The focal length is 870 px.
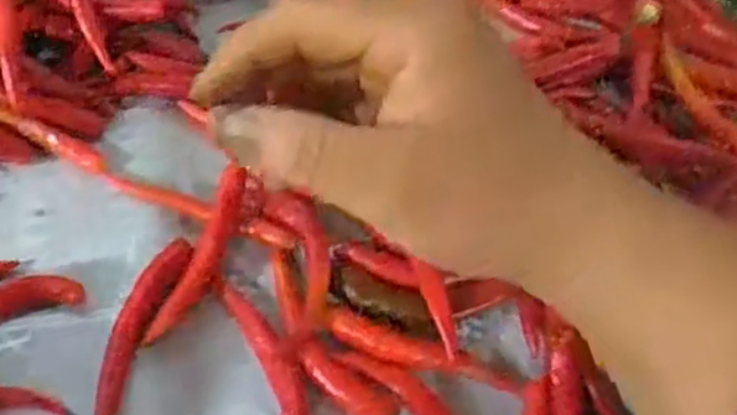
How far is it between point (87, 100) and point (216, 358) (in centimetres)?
11.7

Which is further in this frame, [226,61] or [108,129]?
[108,129]

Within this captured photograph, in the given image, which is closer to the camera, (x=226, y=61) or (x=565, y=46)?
(x=226, y=61)

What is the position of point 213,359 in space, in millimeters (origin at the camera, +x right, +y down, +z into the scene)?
(-52, 51, 291)

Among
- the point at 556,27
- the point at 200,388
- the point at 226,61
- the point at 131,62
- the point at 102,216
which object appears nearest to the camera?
the point at 226,61

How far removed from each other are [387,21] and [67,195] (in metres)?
0.150

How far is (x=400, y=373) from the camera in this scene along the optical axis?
29.2 centimetres

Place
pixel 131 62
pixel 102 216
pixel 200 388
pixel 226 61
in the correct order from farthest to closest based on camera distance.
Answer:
pixel 131 62, pixel 102 216, pixel 200 388, pixel 226 61

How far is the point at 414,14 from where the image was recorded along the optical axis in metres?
0.235

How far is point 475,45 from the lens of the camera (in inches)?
9.51

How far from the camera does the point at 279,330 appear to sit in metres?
0.296

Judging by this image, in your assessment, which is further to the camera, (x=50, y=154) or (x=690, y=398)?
(x=50, y=154)

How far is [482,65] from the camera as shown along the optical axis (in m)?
0.243

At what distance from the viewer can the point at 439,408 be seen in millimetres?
290

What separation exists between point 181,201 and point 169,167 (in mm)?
17

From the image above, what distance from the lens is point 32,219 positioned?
1.019 ft

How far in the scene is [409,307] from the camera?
302 millimetres

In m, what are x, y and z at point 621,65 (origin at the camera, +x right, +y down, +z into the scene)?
(0.101, -0.058, 0.369)

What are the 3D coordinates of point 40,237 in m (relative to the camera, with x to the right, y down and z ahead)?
(-0.119, 0.011, 0.307)

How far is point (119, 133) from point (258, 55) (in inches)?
4.46

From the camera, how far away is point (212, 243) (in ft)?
0.998

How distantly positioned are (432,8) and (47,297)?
6.37 inches
